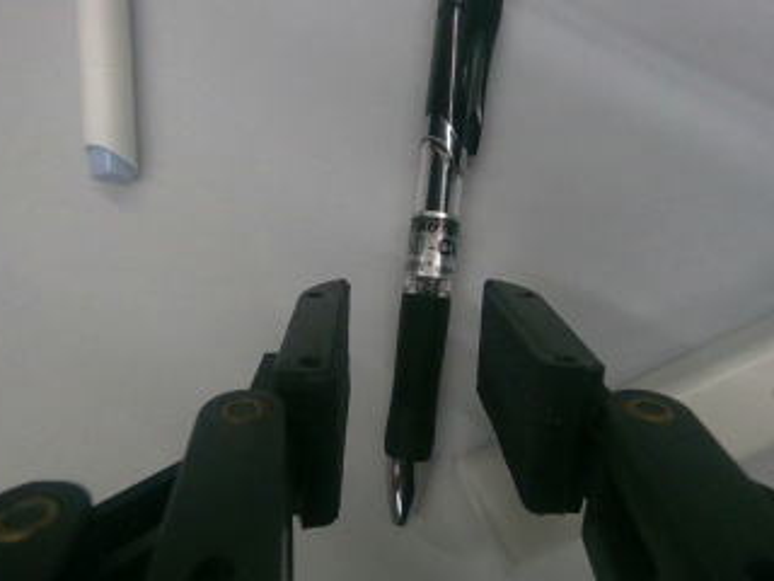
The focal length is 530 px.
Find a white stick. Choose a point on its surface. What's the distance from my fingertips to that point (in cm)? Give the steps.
Where the fingertips would meet: pixel (402, 321), depth ≈ 11.2 cm
White stick: pixel (110, 85), depth ≈ 13.6 cm
Ahead = object depth − fingertip depth = 13.6 − 11.2 = 2.4 cm
Right of the fingertips ≈ -7.4 cm
Down from the fingertips ≈ -6.0 cm
Distance = √(ahead² + right² + down²) = √(2.4² + (-7.4)² + (-6.0)²) = 9.8 cm
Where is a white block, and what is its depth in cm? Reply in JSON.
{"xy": [767, 388], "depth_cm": 10.3}
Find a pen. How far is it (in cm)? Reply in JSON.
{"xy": [441, 231], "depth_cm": 12.4}
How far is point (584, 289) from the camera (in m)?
0.128
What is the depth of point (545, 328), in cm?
7.8
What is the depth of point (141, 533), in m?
0.063
